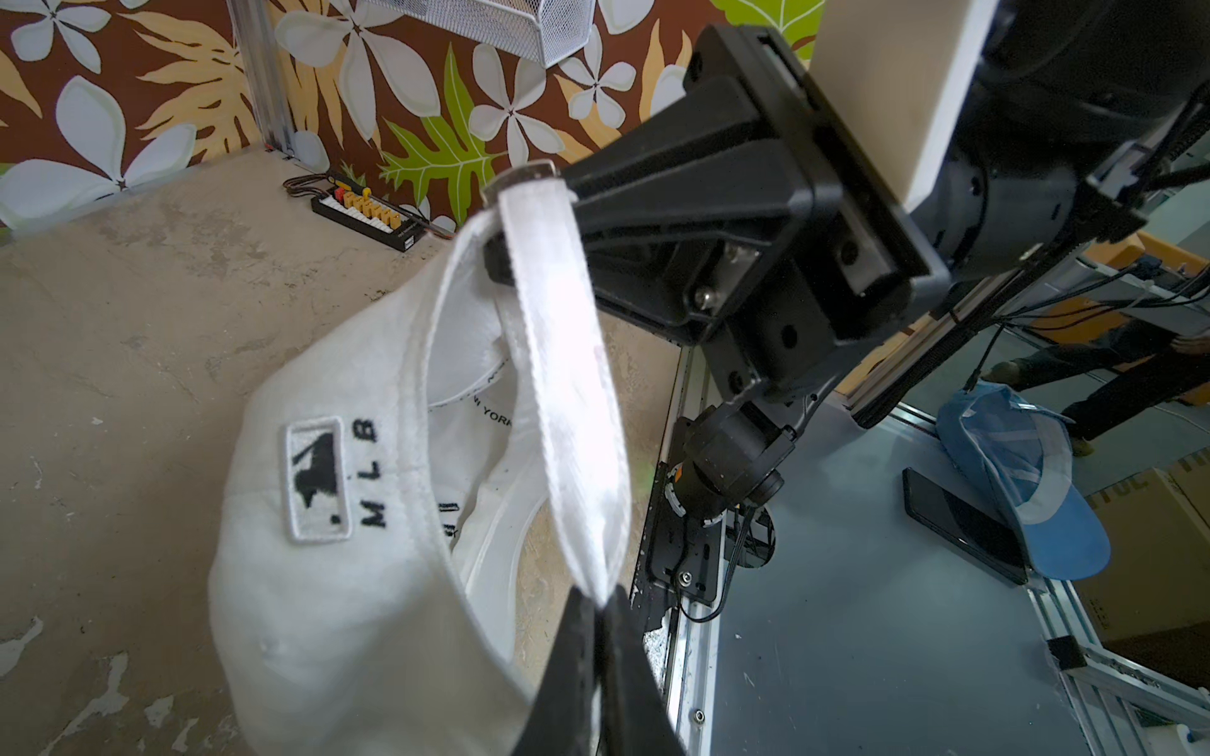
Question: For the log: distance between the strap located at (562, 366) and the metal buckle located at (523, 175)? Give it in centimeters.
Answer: 4.8 centimeters

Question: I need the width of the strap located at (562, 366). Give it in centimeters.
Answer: 1.6 centimeters

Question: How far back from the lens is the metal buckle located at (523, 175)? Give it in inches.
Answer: 4.1 inches

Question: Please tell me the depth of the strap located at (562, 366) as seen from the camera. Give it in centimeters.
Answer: 8.6 centimeters

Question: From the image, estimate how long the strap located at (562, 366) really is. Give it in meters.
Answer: 0.088 meters

